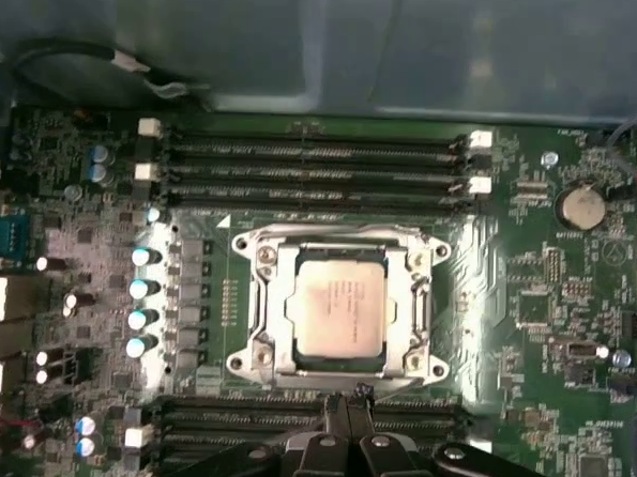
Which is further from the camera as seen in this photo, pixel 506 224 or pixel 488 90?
pixel 506 224

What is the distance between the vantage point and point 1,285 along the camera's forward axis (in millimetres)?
172

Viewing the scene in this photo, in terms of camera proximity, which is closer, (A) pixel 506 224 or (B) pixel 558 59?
(B) pixel 558 59

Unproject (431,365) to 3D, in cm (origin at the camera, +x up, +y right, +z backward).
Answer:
(-6.0, 5.3, -19.8)

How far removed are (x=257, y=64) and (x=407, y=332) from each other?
0.131m

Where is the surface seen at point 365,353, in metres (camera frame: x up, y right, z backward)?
(-0.052, 0.021, -0.192)

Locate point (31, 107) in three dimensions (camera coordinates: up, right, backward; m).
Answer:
(0.064, -0.140, -0.207)

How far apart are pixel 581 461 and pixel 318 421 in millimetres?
128

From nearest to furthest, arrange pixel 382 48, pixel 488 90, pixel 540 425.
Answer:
pixel 382 48
pixel 488 90
pixel 540 425

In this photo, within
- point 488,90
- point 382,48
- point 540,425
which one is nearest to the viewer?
point 382,48

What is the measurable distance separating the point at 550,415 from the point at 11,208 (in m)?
0.276

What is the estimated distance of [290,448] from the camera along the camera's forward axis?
0.351 ft

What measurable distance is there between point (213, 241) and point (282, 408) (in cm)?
8.5

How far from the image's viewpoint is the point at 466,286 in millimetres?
202

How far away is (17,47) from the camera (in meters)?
0.150

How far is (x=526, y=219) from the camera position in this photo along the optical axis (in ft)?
0.673

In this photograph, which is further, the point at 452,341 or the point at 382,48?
the point at 452,341

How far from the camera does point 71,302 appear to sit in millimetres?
189

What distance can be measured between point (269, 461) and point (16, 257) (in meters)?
0.171

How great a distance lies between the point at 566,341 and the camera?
0.200m

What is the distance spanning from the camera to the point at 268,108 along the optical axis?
207 millimetres

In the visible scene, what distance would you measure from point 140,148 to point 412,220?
0.129m

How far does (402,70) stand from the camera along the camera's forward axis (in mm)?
163
